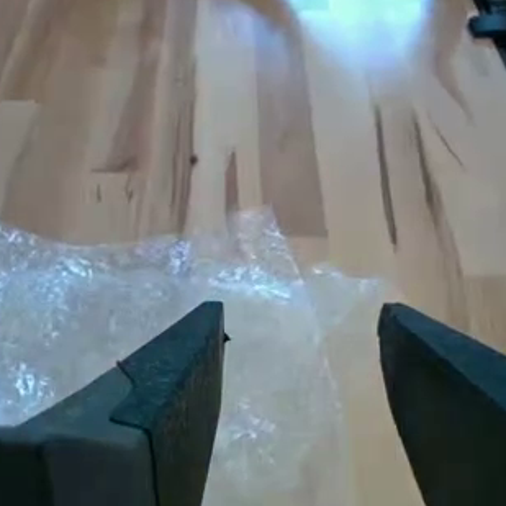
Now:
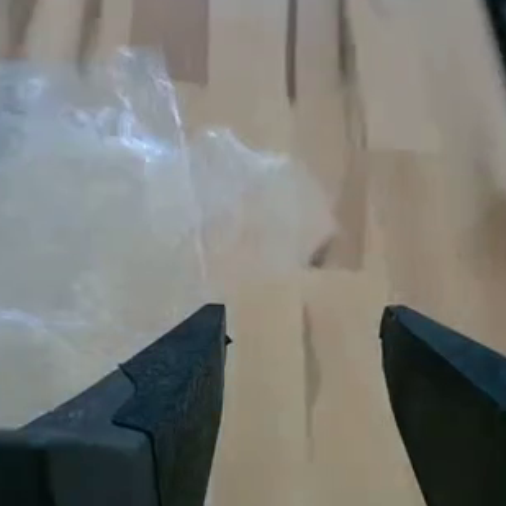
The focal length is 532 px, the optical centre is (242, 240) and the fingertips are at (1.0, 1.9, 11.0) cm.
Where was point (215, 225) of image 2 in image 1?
[332, 341]
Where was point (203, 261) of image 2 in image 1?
[331, 373]
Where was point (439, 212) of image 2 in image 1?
out of view
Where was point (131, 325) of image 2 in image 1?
[285, 433]
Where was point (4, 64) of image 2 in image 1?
[167, 239]
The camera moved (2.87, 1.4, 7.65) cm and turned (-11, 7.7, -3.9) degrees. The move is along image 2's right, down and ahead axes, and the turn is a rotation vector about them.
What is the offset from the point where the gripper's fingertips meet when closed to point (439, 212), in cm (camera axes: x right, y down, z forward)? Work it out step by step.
Same point in image 1: out of view, so can't triangulate
Estimated depth ~ 28.6 cm
Right of the camera = (x - centre x) * depth / focal length = (439 - 242) * 28.6 / 532 = 10.6 cm
Down from the camera = (y - centre y) * depth / focal length = (212 - 240) * 28.6 / 532 = -1.5 cm
Offset = (right, down, depth) - fingertips = (10.6, -1.5, 28.6) - (1.0, 1.9, 11.0) = (9.6, -3.4, 17.6) cm
Between the fingers? no
